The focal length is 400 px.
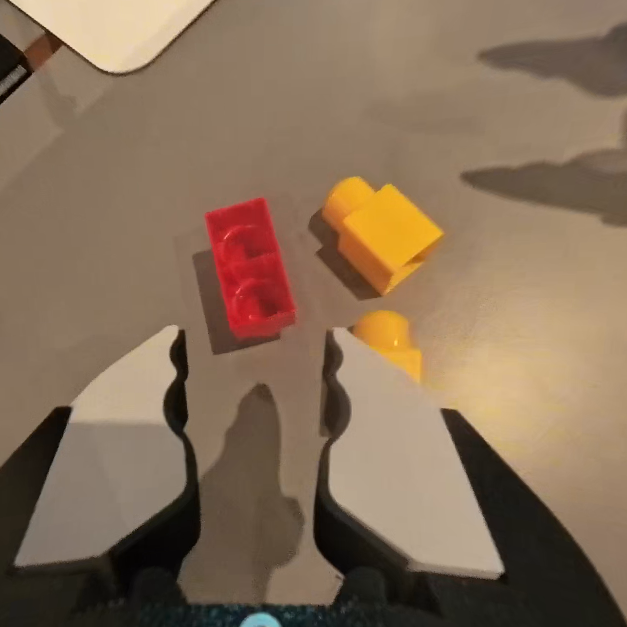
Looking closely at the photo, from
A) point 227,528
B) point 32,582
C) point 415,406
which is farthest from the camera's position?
point 227,528

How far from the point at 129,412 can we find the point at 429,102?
26.4cm

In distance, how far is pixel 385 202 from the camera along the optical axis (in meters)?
0.216

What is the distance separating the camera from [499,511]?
0.072m

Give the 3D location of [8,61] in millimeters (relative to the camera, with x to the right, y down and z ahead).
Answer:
(-221, -180, 284)

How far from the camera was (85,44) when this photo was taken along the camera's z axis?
0.284m

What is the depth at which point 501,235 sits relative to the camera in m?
0.246

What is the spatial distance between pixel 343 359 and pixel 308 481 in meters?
0.116

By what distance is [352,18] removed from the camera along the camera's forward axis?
0.967 feet

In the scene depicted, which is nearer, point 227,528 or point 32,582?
point 32,582

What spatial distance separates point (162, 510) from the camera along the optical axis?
62 mm

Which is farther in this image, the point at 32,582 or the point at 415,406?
the point at 415,406

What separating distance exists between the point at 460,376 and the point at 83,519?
197mm

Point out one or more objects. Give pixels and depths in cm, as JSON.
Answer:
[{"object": "red two-stud block", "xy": [249, 268], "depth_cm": 20.0}, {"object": "yellow one-stud block", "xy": [381, 239], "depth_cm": 21.0}, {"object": "grey desk", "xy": [37, 348], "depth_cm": 21.8}]

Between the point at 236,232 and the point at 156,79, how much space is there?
0.153m

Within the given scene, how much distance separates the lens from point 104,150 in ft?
0.859

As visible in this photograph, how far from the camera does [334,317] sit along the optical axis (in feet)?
0.751

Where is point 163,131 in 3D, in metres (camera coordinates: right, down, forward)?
(-0.100, -0.116, 0.267)
